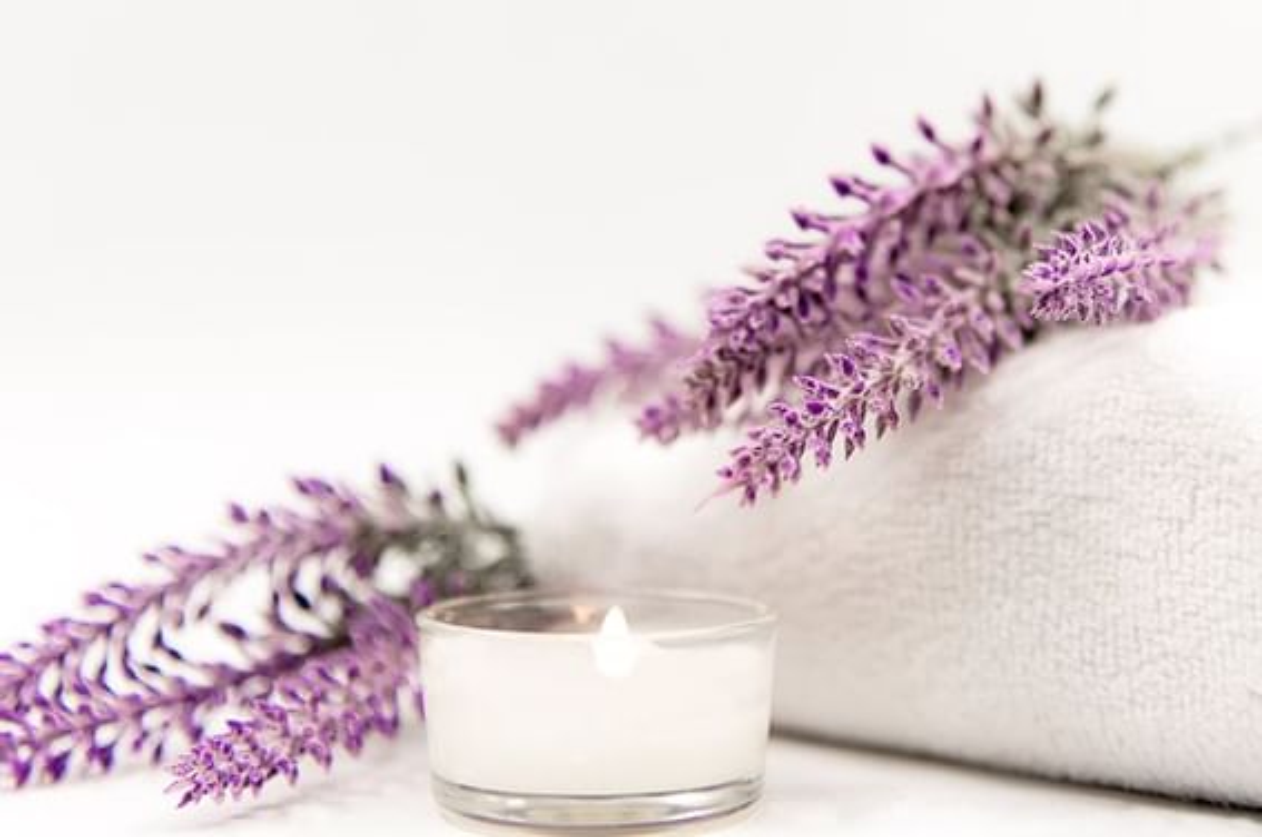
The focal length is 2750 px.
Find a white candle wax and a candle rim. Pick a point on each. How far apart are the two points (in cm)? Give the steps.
White candle wax: at (599, 697), depth ≈ 40.5 cm
Candle rim: at (688, 633), depth ≈ 40.8 cm
Offset in the image plane ≈ 1.6 cm
Depth offset = 40.8 - 40.5 = 0.3 cm
Distance = √(offset in the image plane² + depth offset²) = √(1.6² + 0.3²) = 1.6 cm
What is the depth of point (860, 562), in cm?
44.5
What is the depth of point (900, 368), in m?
0.412
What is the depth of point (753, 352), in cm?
42.4
